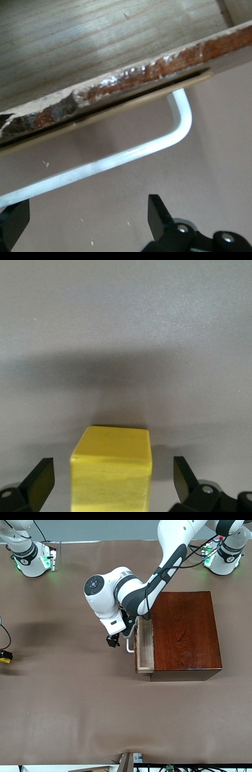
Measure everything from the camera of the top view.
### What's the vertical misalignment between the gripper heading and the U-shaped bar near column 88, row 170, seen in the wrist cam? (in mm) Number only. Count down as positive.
-38

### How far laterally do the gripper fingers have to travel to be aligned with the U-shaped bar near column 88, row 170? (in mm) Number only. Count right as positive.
+3

